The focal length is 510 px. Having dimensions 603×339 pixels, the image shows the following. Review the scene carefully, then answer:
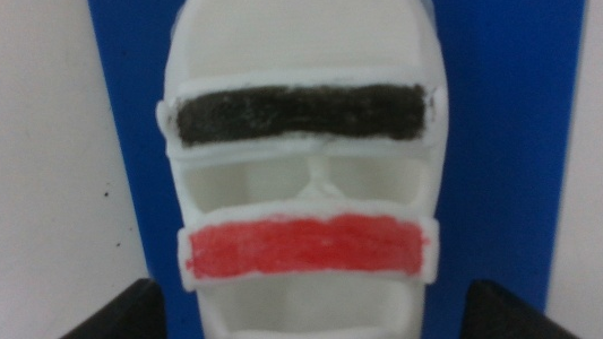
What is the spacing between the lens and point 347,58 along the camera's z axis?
0.317ft

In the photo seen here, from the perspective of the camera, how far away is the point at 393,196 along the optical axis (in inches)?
3.98

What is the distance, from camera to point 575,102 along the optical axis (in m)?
0.127

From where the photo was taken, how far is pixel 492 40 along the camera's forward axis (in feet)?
0.404

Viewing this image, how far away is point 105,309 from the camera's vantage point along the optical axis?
3.85 inches

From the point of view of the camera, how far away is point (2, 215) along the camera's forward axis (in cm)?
14.3

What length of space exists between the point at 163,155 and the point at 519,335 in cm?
9.4

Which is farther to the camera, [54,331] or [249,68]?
[54,331]

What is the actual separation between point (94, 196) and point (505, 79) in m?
0.111

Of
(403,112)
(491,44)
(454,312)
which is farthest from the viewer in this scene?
(454,312)

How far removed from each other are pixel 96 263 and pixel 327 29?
97mm

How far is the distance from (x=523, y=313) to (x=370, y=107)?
48 millimetres

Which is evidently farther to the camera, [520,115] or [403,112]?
[520,115]

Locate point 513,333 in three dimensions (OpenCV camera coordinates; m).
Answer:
(0.038, 0.030, 0.094)

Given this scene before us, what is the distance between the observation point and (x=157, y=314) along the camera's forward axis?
11.1 centimetres

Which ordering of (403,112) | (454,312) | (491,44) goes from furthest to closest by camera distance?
(454,312), (491,44), (403,112)

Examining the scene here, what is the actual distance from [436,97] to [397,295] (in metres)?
0.040

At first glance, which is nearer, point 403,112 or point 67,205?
point 403,112

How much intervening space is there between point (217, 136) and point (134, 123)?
48 millimetres

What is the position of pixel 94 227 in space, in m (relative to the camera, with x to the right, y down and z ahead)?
(-0.058, 0.016, 0.143)

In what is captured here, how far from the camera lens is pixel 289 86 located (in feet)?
0.303

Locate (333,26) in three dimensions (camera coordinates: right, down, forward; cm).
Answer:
(0.6, -2.7, 9.7)

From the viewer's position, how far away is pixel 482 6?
0.121 meters
